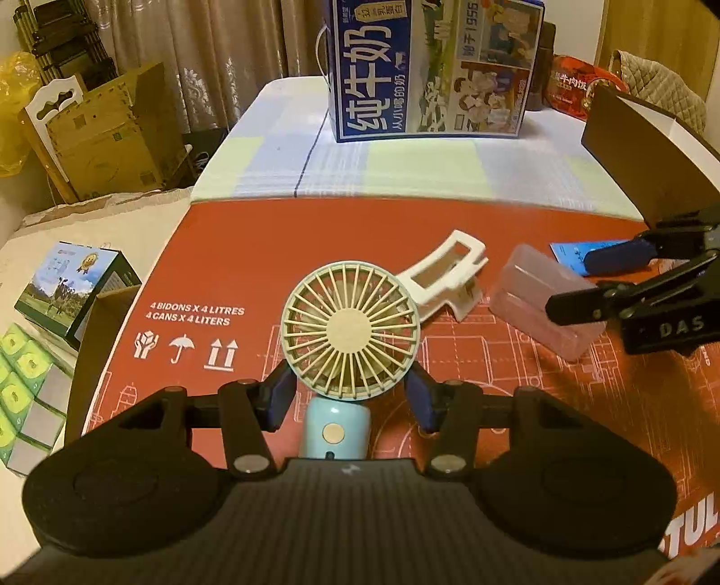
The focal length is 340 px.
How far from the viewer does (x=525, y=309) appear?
0.21 metres

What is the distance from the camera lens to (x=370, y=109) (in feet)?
1.25

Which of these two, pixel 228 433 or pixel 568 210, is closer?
pixel 228 433

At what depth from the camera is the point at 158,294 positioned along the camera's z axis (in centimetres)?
26.5

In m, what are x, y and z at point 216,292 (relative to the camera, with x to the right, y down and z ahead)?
(-0.112, 0.006, 0.266)

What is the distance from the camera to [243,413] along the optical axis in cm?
8.3

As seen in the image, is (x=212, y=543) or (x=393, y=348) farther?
(x=393, y=348)

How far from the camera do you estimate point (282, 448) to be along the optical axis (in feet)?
0.61

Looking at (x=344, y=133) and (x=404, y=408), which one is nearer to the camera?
(x=404, y=408)

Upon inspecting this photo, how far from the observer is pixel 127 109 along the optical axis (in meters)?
0.73

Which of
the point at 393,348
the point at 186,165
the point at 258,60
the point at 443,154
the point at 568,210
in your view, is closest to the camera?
the point at 393,348

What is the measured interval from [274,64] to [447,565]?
1.65 m

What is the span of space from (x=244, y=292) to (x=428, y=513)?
0.798 feet

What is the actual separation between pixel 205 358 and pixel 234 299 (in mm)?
57

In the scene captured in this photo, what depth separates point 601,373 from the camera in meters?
0.20

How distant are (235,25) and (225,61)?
19.2 cm

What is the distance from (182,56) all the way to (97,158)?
29.61 inches

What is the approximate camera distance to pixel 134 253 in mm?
692

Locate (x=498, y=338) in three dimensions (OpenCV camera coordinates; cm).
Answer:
(10.9, 3.9, 23.0)

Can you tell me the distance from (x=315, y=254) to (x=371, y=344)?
16.6 cm

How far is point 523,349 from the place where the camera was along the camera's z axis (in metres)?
0.22

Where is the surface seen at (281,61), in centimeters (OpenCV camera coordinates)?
(-30.9, -99.7, 122.9)

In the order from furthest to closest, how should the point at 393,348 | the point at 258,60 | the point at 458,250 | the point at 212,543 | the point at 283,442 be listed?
the point at 258,60
the point at 458,250
the point at 283,442
the point at 393,348
the point at 212,543
